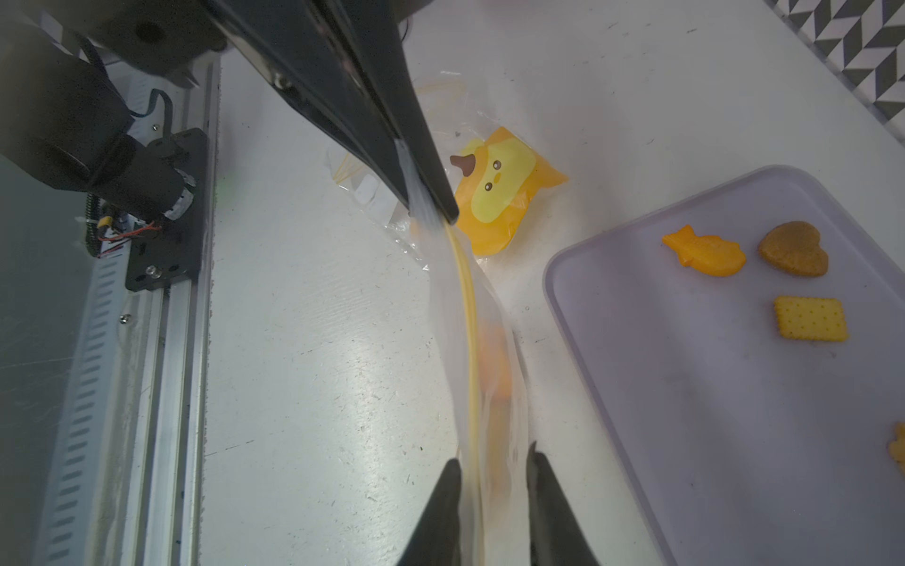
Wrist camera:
1. If the robot turned its wrist camera as little as possible so that the heart just slipped out of view, would it turn right or left?
Left
2. Pushing the fish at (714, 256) from its right side in the image, would it travel toward the edge or the middle of the photo?
The middle
